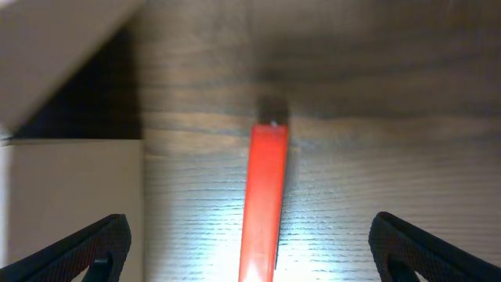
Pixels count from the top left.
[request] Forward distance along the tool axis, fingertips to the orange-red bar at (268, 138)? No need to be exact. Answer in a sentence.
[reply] Along the gripper's pointing direction, the orange-red bar at (268, 138) lies ahead of the fingertips by 0.06 meters.
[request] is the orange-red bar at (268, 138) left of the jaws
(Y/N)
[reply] N
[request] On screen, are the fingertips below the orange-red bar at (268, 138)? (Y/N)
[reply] Y.
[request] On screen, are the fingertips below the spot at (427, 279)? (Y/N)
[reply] N.
